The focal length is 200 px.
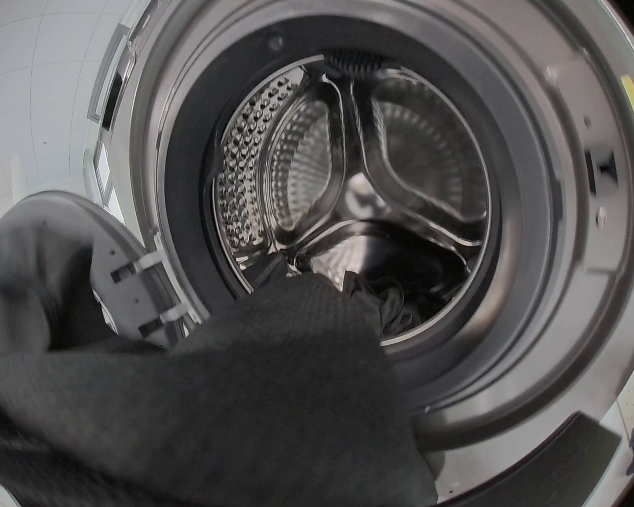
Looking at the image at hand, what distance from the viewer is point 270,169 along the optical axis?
0.44 metres

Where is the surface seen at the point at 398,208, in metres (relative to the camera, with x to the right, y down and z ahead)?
(0.146, -0.081, 0.345)

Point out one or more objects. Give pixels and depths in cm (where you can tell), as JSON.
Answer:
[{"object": "black garment", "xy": [234, 408]}, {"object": "drum", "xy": [357, 153], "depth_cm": 33.7}]

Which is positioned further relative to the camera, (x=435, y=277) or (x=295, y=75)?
(x=435, y=277)

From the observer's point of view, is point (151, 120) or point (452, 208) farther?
point (452, 208)

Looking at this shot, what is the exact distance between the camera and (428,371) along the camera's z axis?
0.425 feet

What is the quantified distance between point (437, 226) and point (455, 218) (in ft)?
0.13

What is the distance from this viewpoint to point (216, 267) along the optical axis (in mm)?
252

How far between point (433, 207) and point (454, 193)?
4.8 centimetres

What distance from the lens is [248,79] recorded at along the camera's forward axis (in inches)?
5.38

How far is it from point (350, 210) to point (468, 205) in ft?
0.72

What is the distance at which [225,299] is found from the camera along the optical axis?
24.5 centimetres

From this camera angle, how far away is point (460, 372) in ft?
0.32

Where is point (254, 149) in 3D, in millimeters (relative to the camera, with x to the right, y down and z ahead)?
(-133, -227, 393)

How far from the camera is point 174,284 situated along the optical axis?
23.1 cm

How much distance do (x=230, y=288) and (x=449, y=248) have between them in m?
0.38

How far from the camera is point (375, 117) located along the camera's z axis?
317mm

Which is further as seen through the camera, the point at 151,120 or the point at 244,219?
the point at 244,219
